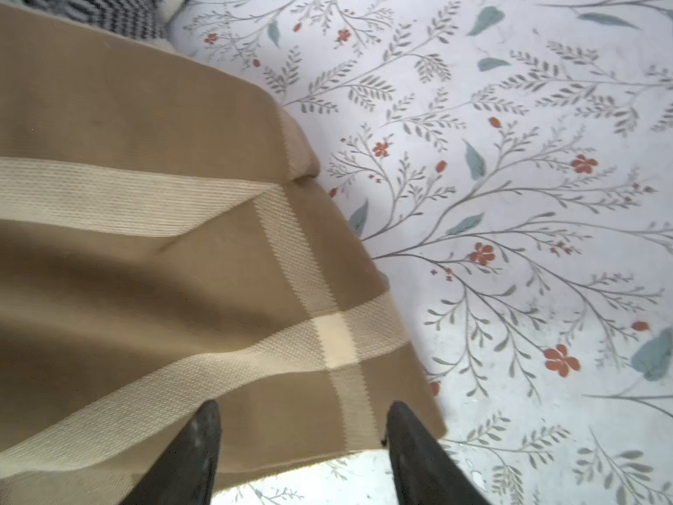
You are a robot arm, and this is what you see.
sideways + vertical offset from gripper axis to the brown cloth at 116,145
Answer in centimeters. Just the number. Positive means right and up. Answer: (-9.7, 6.7)
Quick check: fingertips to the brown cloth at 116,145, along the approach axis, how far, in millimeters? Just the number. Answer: 93
